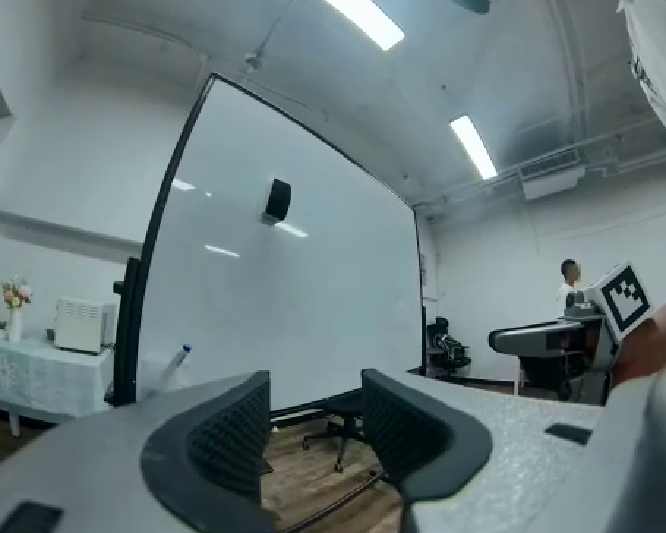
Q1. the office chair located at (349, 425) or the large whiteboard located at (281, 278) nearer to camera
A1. The large whiteboard is the nearer one.

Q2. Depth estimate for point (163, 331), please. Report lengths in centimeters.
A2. Around 34.5 cm.

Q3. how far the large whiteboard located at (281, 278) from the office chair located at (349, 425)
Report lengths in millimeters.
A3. 1633 mm or so.

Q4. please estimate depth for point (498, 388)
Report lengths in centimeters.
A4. It's about 284.2 cm away.

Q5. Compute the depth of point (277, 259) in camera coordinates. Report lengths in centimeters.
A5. Close to 56.6 cm.

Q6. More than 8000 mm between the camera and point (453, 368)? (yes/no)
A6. No.

